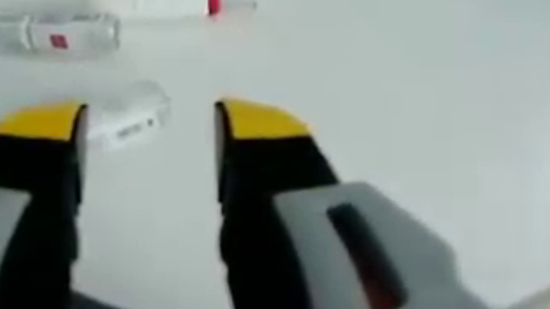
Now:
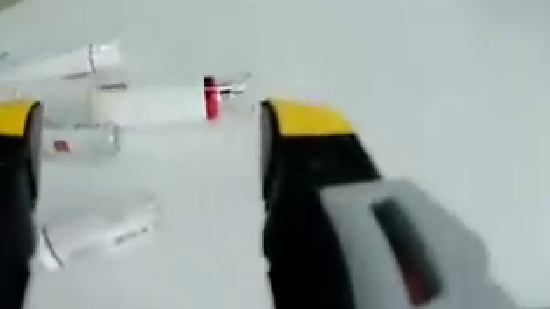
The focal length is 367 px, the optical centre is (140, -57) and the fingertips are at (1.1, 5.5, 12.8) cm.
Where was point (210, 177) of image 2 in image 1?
[215, 68]
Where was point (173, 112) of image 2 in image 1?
[175, 6]
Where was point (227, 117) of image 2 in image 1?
[229, 15]
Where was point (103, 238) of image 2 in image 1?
[106, 132]
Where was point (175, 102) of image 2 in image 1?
out of view
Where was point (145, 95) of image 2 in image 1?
out of view
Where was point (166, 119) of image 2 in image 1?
[167, 13]
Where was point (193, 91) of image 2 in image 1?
out of view
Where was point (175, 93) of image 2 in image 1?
out of view
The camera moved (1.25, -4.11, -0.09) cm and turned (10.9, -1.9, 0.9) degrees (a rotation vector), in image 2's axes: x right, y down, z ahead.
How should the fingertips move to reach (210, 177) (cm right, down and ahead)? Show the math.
Same point in image 1: (215, 68)
Lens distortion: too large to triangulate
Depth by eye ~ 25.7 cm
Right of the camera ~ 5.8 cm
Down from the camera ~ 19.5 cm
From the fingertips = (right, down, depth) - fingertips = (5.8, 19.5, 25.7) - (1.1, 5.5, 12.8) = (4.7, 14.0, 12.9) cm
Would the fingertips close on that exact spot? no
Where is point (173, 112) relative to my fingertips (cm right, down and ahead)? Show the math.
Same point in image 1: (175, 6)
Lens distortion: too large to triangulate
Depth by eye ~ 32.5 cm
Right of the camera ~ 3.2 cm
Down from the camera ~ 16.3 cm
From the fingertips = (right, down, depth) - fingertips = (3.2, 16.3, 32.5) - (1.1, 5.5, 12.8) = (2.1, 10.8, 19.7) cm
Would the fingertips close on that exact spot? no
